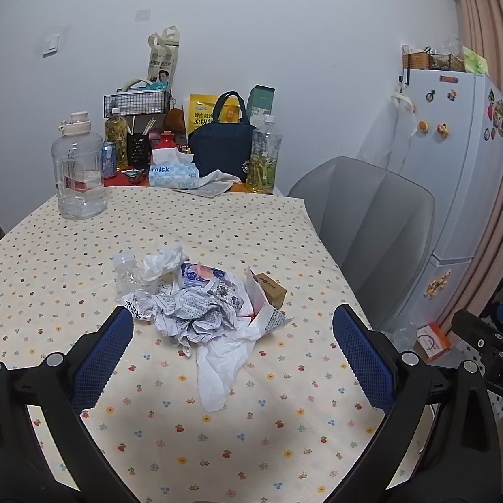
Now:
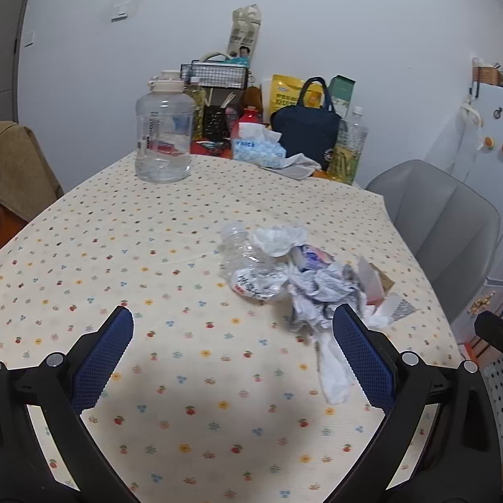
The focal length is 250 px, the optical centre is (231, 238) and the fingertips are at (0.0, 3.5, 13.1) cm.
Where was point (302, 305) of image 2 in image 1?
[163, 323]
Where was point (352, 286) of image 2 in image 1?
[217, 301]
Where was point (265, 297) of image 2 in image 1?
[145, 317]
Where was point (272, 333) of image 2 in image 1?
[155, 349]
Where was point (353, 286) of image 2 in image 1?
[218, 301]
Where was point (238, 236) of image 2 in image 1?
[126, 264]
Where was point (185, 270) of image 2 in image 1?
[88, 299]
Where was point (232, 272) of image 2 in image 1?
[121, 297]
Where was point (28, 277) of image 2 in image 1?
out of view
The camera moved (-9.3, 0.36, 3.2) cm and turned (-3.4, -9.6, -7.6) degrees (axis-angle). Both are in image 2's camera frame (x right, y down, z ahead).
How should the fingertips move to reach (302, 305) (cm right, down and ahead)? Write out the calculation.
Match in image 1: (163, 323)
Lens distortion: too large to triangulate
Depth by eye ≈ 19.3 cm
Right of the camera ≈ 5.9 cm
Down from the camera ≈ 5.5 cm
From the fingertips = (right, down, depth) - fingertips = (5.9, 5.5, 19.3) - (0.0, 3.5, 13.1) = (5.9, 2.0, 6.2) cm
If I closed now, would that point be between the fingertips? no
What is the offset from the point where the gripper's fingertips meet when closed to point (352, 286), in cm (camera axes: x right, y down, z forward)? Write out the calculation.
Match in image 1: (217, 301)
Lens distortion: too large to triangulate
Depth by eye ≈ 20.1 cm
Right of the camera ≈ 10.9 cm
Down from the camera ≈ 4.3 cm
From the fingertips = (right, down, depth) - fingertips = (10.9, 4.3, 20.1) - (0.0, 3.5, 13.1) = (10.9, 0.8, 7.0) cm
If I closed now, would that point be between the fingertips? no
